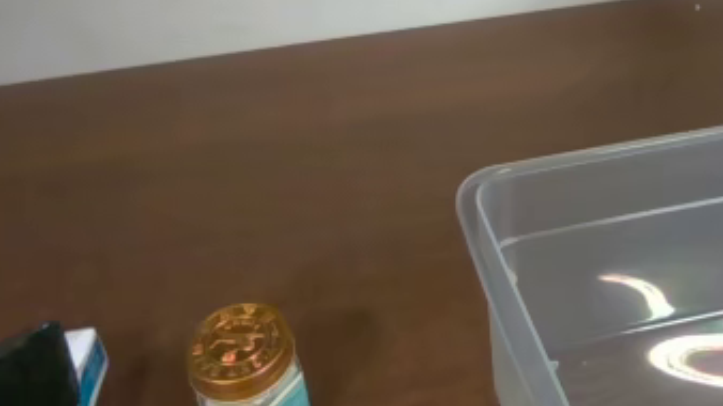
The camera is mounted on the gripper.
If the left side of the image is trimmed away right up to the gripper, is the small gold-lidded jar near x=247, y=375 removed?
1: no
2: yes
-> 2
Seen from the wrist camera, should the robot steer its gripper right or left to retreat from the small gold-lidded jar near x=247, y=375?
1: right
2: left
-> 1
